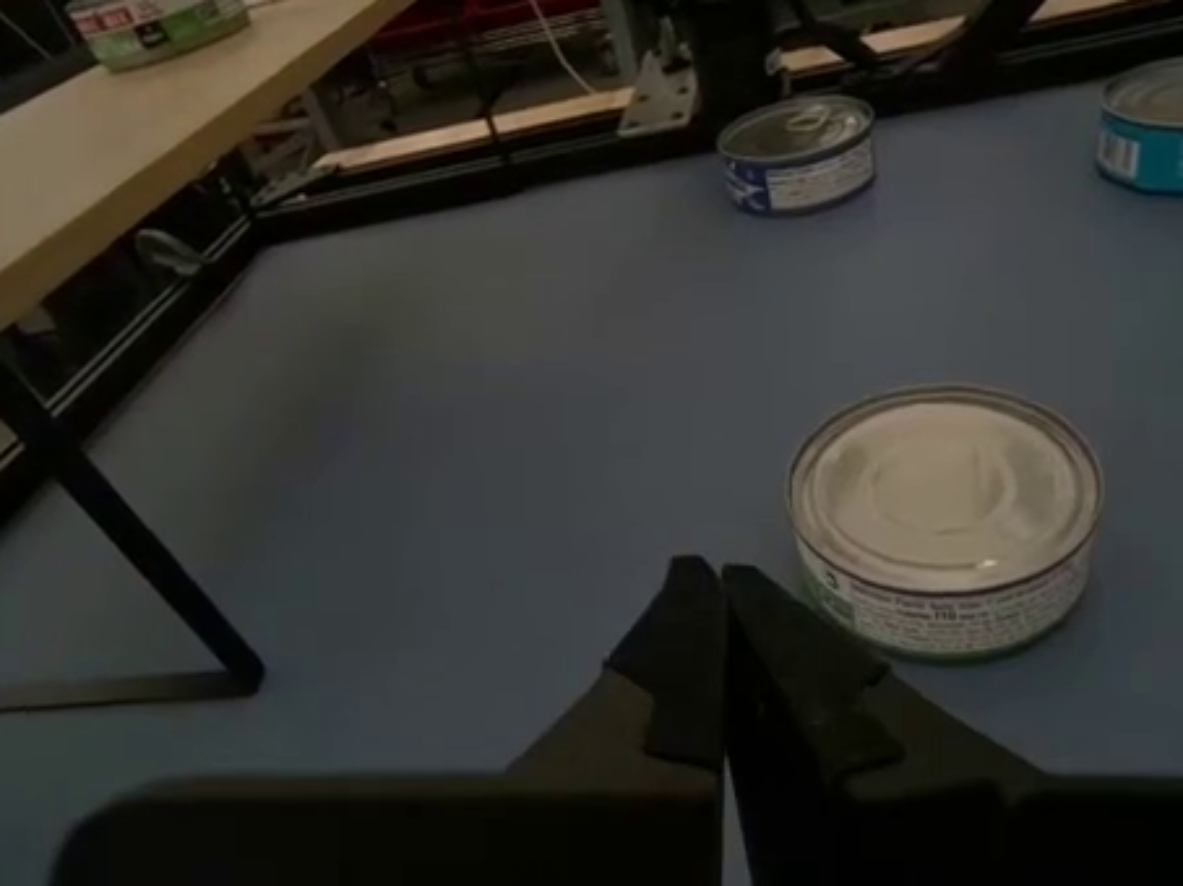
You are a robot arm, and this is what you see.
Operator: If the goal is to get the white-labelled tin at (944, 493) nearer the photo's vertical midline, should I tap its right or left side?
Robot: right
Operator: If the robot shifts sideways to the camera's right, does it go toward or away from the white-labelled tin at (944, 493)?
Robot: toward
